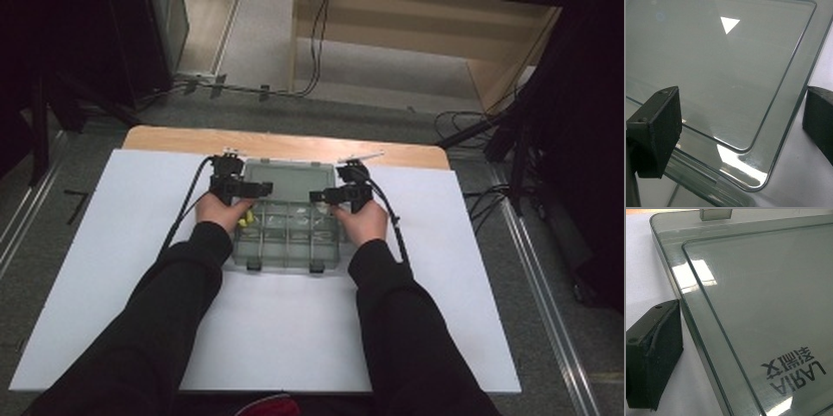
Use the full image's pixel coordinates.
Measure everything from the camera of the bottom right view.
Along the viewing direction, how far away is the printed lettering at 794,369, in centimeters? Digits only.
9.7
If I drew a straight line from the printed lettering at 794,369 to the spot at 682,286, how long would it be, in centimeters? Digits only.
7.0
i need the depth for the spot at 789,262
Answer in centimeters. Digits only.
14.6
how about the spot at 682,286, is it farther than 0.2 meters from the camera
no
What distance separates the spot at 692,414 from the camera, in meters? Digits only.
0.093
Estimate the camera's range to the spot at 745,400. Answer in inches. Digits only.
3.8
